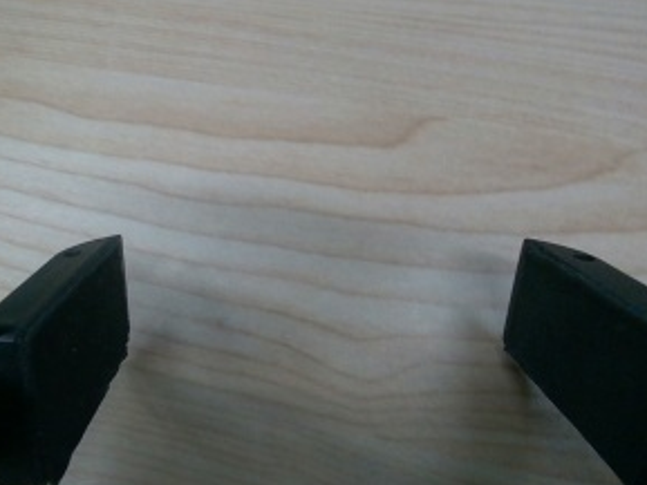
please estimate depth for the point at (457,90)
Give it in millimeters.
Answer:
144 mm
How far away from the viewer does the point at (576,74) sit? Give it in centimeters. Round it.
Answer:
15 cm
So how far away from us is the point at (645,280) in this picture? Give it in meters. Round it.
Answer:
0.12 m
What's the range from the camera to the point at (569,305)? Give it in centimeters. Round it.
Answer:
8 cm
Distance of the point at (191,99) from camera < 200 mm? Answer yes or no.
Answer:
yes
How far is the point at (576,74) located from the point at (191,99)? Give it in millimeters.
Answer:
112 mm
